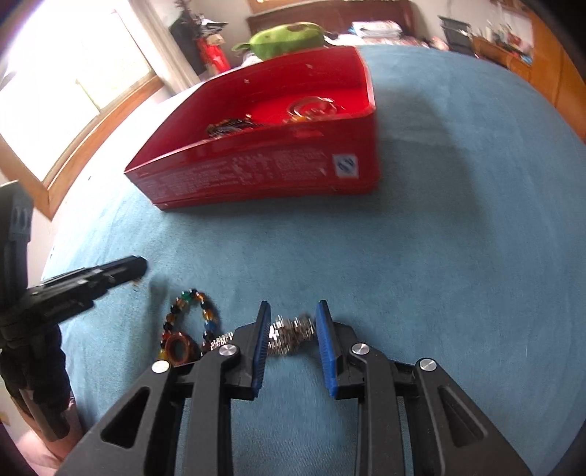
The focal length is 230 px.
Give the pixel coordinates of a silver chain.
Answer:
[290,335]

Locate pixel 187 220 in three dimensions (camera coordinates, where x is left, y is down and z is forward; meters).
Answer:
(0.105, -0.030, 0.207)

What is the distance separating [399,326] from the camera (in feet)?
0.37

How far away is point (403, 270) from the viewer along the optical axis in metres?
0.13

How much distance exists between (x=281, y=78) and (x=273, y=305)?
1.050 ft

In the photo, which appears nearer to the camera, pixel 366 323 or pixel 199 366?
pixel 199 366

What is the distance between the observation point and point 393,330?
0.375 feet

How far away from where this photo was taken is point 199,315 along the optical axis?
0.15 meters

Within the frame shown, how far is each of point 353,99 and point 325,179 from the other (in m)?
0.17

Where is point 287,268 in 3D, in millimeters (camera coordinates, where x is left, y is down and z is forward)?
(3, 13, 152)

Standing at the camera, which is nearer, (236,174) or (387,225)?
(387,225)

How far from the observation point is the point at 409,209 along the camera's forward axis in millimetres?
146

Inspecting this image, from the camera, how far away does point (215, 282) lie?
0.16 metres

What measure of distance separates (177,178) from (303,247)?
13.1 cm

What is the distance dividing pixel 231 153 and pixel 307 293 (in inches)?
4.31

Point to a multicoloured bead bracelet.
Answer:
(186, 322)

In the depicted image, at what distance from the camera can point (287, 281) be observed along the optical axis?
0.15 meters

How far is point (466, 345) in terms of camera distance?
0.309ft

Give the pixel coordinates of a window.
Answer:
(73,73)

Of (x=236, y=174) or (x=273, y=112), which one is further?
(x=273, y=112)
